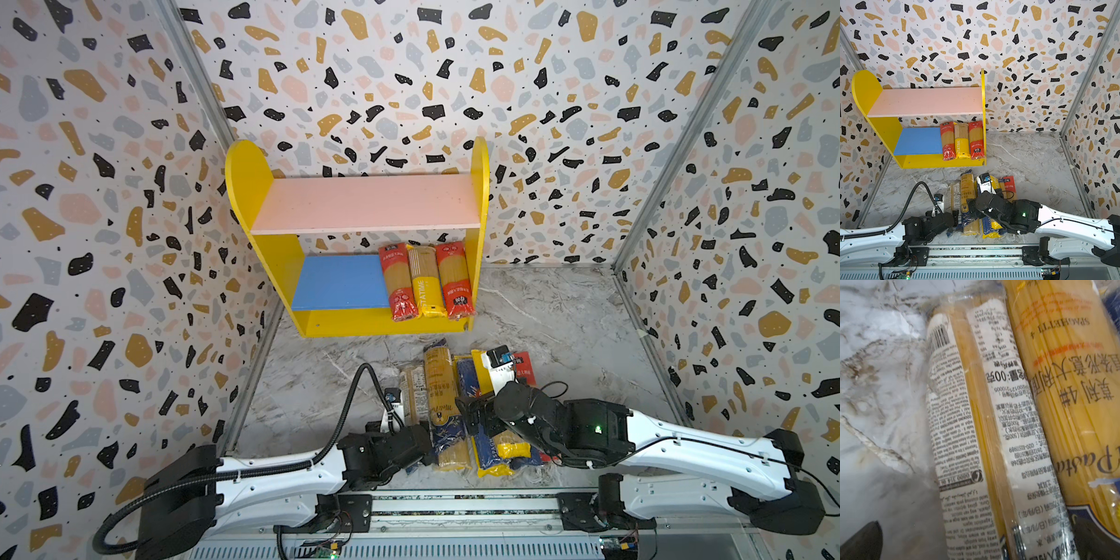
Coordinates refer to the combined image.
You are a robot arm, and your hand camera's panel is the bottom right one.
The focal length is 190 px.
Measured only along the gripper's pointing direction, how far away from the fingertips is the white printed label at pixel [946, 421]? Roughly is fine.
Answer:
5 centimetres more.
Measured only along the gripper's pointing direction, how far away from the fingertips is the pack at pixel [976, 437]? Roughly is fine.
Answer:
4 centimetres more.
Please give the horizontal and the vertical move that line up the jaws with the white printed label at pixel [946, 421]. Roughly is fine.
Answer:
Move the gripper 2 centimetres to the left and 3 centimetres up.
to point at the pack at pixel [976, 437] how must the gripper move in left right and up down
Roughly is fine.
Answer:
0 centimetres to the left and 3 centimetres up should do it.
